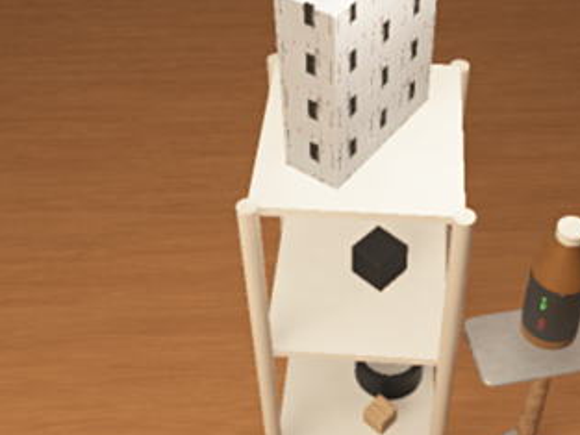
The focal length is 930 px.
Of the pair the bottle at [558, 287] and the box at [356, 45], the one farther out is the bottle.
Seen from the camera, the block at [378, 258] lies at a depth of 110 centimetres.
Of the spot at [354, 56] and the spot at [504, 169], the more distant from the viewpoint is the spot at [504, 169].
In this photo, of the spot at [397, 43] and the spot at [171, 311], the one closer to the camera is the spot at [397, 43].
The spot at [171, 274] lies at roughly 150 centimetres from the camera.
